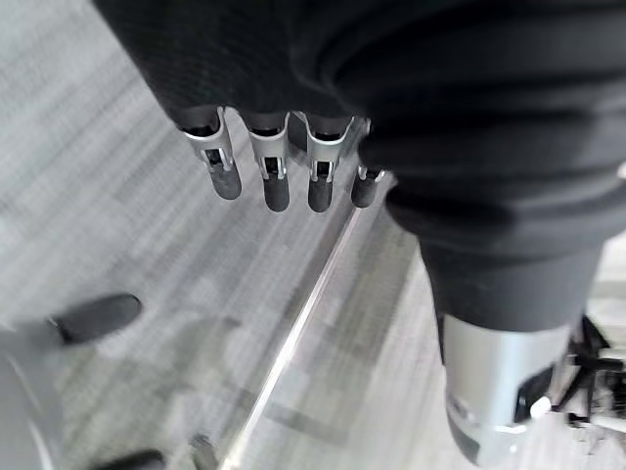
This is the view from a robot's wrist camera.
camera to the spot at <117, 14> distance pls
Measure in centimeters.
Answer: Roughly 5.8 centimeters.
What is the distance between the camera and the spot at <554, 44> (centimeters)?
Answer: Roughly 3.8 centimeters.
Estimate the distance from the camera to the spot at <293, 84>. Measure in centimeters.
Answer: Roughly 6.9 centimeters.
